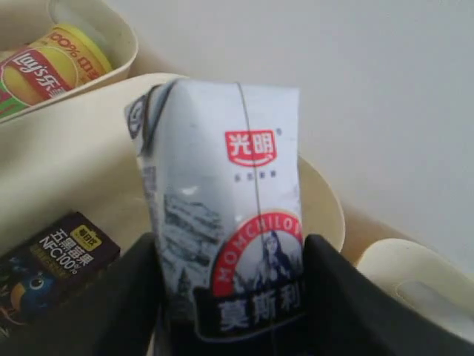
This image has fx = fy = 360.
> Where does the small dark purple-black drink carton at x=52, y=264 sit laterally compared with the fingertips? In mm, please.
Left 128 mm.
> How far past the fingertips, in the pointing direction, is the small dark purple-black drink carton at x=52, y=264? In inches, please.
About 4.7 in.
